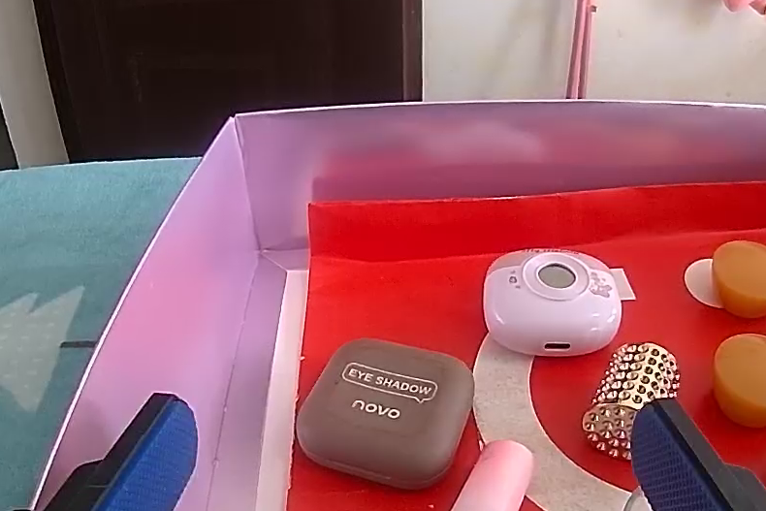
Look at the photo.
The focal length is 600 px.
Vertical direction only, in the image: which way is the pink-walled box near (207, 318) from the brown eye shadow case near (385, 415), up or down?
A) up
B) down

A) up

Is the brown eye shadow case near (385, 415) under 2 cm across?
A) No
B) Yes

A) No

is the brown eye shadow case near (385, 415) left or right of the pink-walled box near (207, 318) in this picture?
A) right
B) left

A) right

